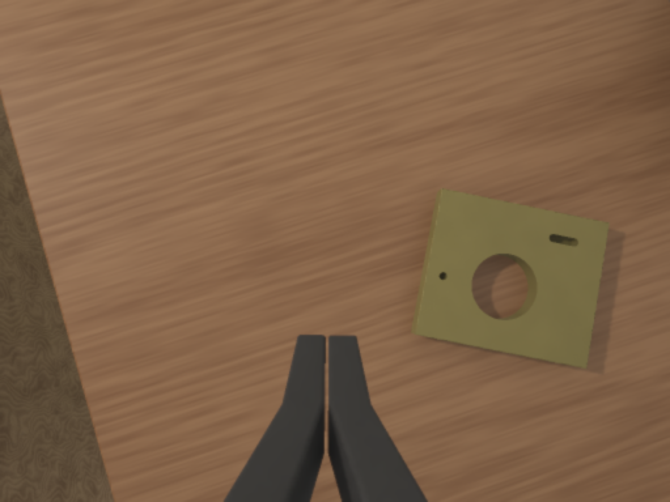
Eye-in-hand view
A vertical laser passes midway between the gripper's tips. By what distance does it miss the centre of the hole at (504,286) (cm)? 11 cm
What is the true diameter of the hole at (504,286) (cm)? 4 cm
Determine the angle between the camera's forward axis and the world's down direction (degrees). 5°
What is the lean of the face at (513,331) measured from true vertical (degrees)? 90°
